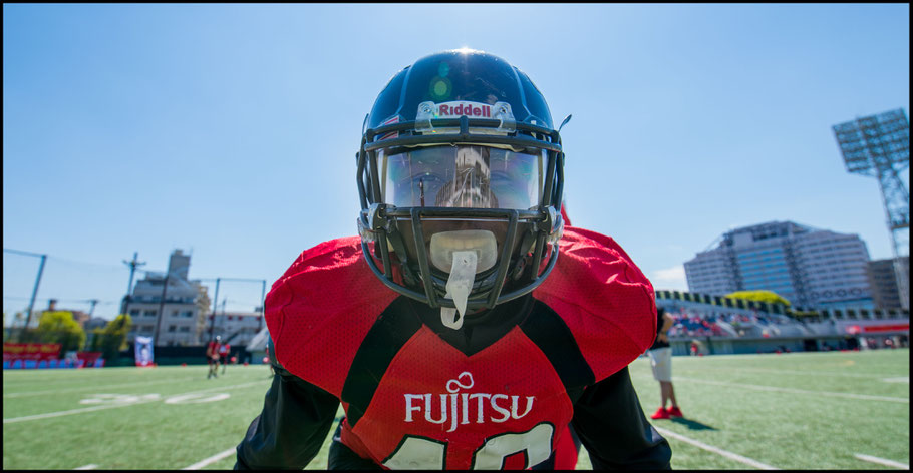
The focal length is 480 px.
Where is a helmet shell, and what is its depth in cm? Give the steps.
Location: (460, 87)
Edges: (381, 91), (538, 89)
Span in the image = √((538 - 381)² + (91 - 89)²) = 157 px
Real span ≈ 20.0 cm
Distance = focal length × real span / span in the image = 480 × 20.0 / 157 = 61.1 cm
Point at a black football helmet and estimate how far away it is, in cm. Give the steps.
Location: (461, 181)
Edges: (459, 51), (463, 312)
Span in the image = √((463 - 459)² + (312 - 51)²) = 261 px
Real span ≈ 31.0 cm
Distance = focal length × real span / span in the image = 480 × 31.0 / 261 = 57.0 cm
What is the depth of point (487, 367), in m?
0.549
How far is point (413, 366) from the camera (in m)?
0.548
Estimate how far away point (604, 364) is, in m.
0.562
